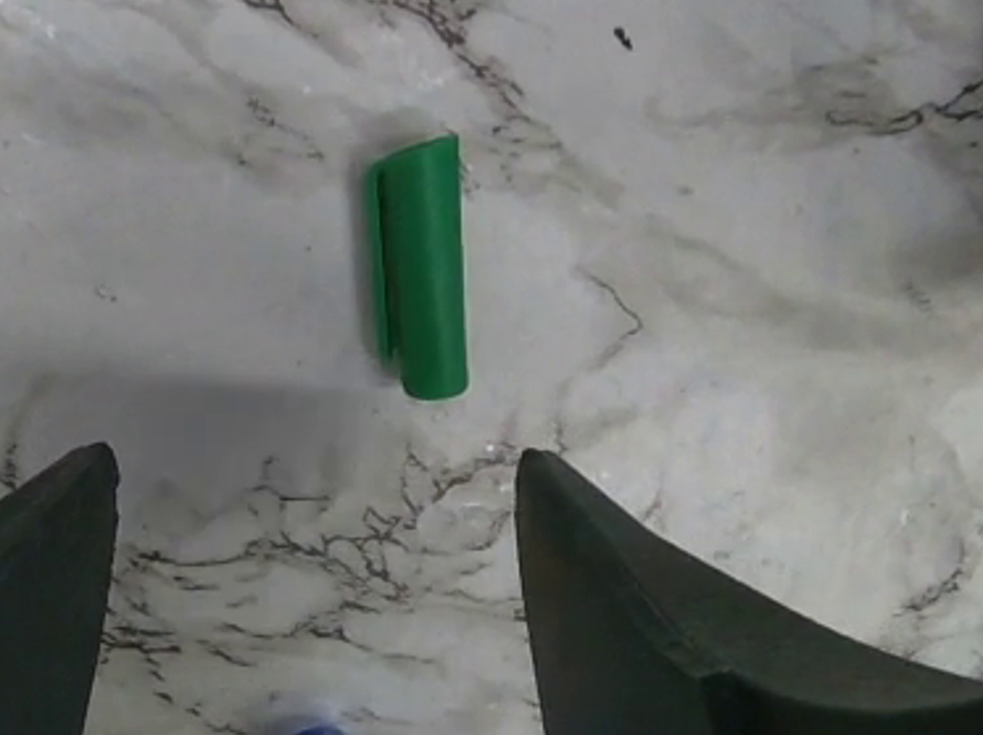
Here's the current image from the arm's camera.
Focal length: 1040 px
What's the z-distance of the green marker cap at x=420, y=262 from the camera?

The camera is 16.2 cm from the green marker cap at x=420, y=262.

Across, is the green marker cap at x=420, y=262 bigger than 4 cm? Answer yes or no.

No

